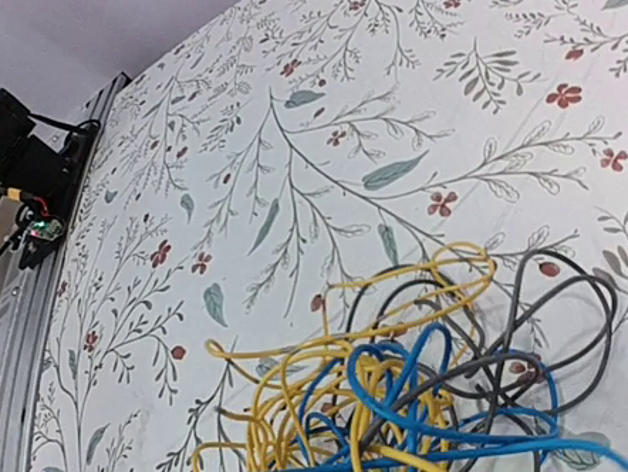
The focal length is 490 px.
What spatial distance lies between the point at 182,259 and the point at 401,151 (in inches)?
5.62

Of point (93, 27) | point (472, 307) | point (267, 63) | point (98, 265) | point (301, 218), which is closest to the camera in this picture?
point (472, 307)

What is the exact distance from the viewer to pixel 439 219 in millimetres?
198

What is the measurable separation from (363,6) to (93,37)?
1.401 ft

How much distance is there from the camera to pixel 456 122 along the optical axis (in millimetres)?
223

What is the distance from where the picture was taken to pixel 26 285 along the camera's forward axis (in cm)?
41.3

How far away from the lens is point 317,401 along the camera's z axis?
168mm

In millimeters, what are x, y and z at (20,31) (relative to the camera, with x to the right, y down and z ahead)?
(-409, -289, 553)

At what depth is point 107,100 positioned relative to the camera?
1.946 ft

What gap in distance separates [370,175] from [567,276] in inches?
4.36

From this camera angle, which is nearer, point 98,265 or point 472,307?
point 472,307

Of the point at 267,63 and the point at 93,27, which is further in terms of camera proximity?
the point at 93,27

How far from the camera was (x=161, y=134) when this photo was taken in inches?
16.21

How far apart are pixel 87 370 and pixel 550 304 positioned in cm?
26.9

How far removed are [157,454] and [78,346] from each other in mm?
129

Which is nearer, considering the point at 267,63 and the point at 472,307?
the point at 472,307

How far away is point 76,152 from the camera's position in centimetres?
50.8

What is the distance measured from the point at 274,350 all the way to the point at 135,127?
0.343 metres

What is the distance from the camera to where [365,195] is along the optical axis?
9.04 inches

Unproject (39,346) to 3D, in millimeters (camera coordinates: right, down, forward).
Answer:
(-220, 84, 337)

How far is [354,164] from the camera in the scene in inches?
9.70

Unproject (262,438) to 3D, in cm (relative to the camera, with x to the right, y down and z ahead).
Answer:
(-1.9, 7.3, 16.5)

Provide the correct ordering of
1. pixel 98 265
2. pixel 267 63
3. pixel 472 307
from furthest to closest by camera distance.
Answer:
pixel 267 63 > pixel 98 265 > pixel 472 307
